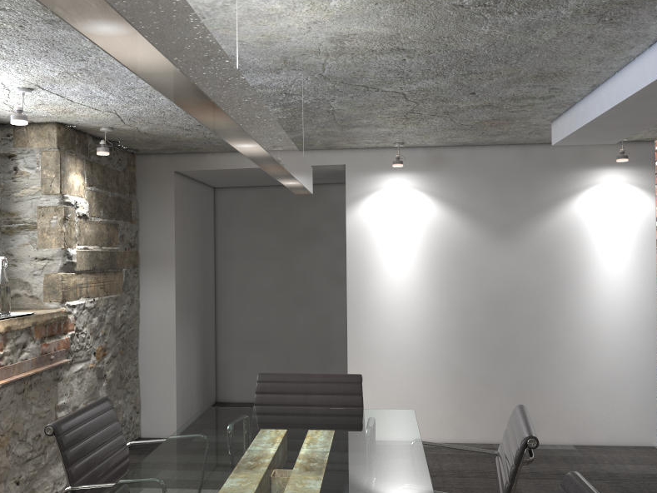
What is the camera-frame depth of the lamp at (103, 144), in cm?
445.2
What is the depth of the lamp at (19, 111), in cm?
341.5
